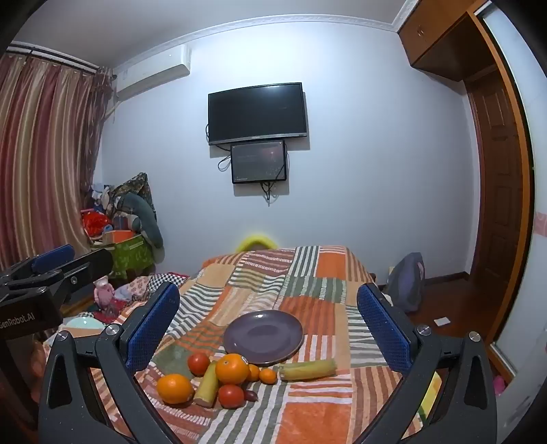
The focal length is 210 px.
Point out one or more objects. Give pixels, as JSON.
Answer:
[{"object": "wooden floor", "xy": [455, 307]}]

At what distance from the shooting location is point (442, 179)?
1309mm

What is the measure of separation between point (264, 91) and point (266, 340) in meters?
1.528

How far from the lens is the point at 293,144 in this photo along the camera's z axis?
1.441 metres

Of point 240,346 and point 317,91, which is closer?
point 240,346

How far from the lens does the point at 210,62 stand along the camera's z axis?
4.472 feet

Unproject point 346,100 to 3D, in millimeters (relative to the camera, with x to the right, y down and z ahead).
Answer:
(597, -951, 1314)

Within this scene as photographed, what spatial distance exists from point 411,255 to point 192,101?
211.4cm

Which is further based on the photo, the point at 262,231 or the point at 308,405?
the point at 262,231

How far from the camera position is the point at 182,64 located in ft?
4.145

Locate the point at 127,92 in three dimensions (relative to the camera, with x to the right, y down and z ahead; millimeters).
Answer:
(-1398, -1331, 1437)

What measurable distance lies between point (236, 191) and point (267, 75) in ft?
3.172

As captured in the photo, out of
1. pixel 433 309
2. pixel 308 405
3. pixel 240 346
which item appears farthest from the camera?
pixel 433 309

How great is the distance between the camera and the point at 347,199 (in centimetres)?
146.5

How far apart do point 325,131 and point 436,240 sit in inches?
52.87

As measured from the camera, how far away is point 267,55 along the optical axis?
4.282ft

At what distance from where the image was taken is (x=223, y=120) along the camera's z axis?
1392mm

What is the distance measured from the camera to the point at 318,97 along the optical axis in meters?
1.341
